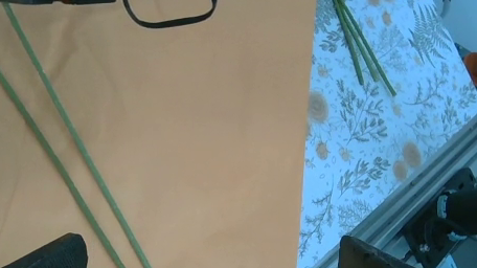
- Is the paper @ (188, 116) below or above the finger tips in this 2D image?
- The paper @ (188, 116) appears above the finger tips in the 2D image.
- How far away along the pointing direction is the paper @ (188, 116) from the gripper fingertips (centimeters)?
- Around 23.3 centimeters forward.
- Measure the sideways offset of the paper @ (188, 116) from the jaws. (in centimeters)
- Looks like 2.2 centimeters left.
